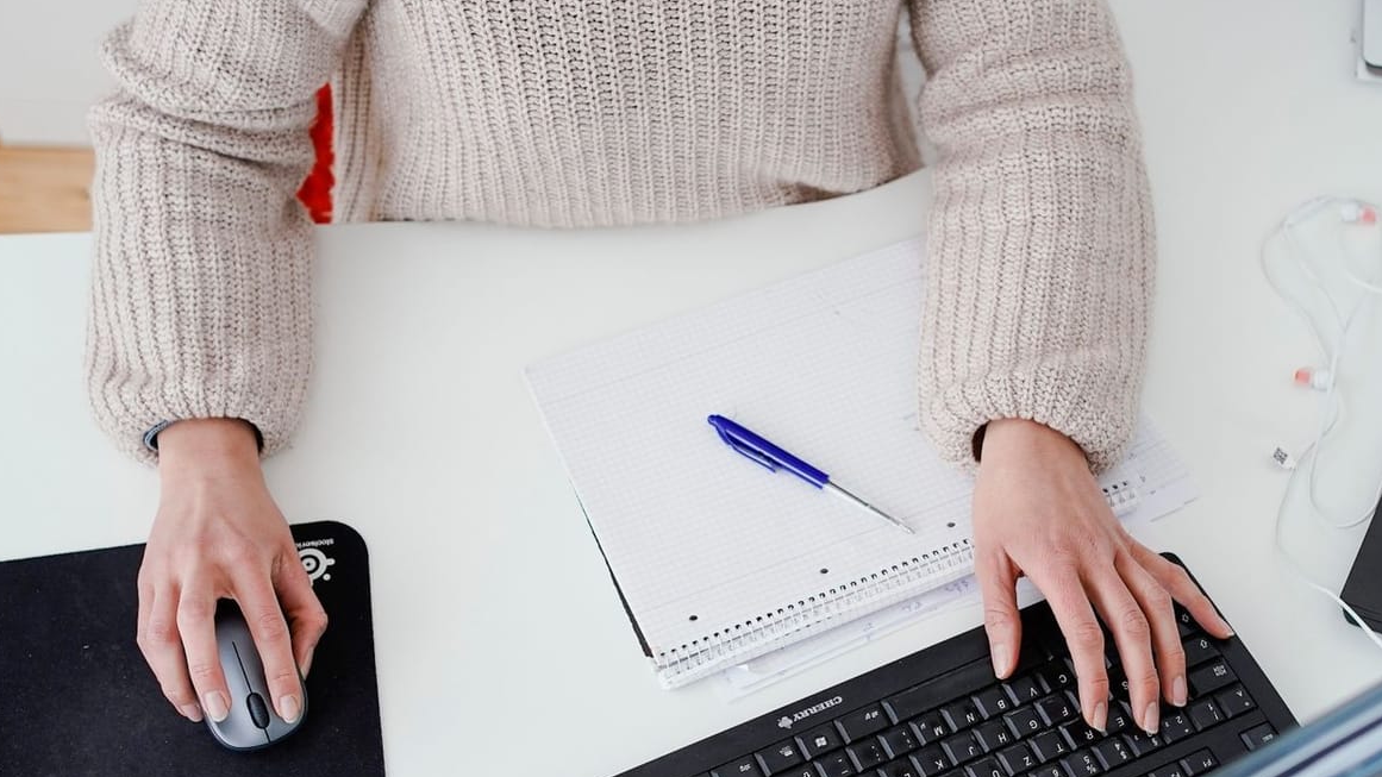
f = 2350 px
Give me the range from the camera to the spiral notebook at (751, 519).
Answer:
1.27 m.
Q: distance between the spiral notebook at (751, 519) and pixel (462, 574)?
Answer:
0.16 m.
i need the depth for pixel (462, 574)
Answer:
1.26 m.
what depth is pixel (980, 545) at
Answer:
1.26 m.
